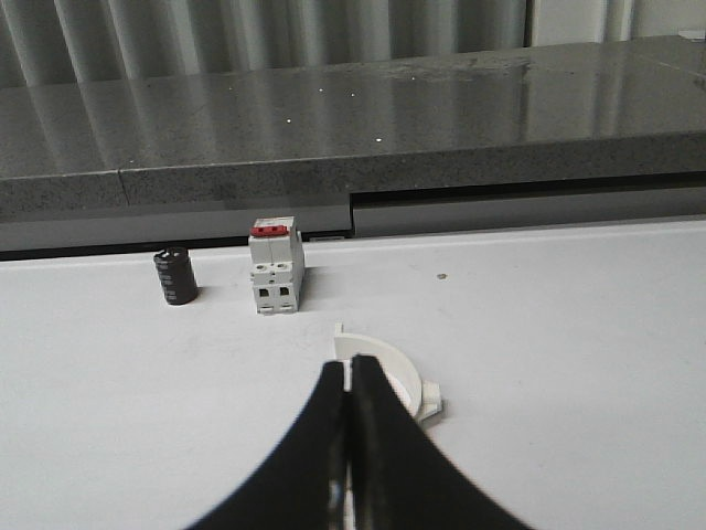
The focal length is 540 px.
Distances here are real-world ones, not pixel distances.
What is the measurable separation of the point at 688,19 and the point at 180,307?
1116 millimetres

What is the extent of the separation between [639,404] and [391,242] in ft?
0.93

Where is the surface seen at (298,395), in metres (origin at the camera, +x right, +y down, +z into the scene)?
(-0.035, 0.099, 0.375)

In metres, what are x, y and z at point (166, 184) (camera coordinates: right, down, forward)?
(-0.187, -0.068, 0.555)

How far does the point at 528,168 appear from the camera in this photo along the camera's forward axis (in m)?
0.54

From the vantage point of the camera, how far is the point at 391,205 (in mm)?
573

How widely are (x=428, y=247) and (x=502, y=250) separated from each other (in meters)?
0.07

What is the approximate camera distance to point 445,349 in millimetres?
404

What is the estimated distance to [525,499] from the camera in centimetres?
28.9

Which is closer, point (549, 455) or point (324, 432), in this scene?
point (324, 432)

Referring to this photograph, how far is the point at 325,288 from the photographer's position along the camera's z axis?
49.6cm

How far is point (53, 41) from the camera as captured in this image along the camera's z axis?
3.608 ft

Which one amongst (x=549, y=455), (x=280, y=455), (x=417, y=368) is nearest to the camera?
(x=280, y=455)

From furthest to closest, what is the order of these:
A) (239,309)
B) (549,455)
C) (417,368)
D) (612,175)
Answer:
(612,175), (239,309), (417,368), (549,455)

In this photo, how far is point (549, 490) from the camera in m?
0.29

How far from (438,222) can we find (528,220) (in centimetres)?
9.5

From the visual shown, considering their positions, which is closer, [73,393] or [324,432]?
[324,432]

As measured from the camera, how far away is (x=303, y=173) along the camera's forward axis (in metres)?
0.54

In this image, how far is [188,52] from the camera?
1.07 m

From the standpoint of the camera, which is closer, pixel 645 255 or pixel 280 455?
pixel 280 455

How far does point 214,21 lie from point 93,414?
35.06 inches

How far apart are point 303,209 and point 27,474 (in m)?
0.34

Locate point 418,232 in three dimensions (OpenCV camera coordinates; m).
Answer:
(0.075, -0.021, 0.586)
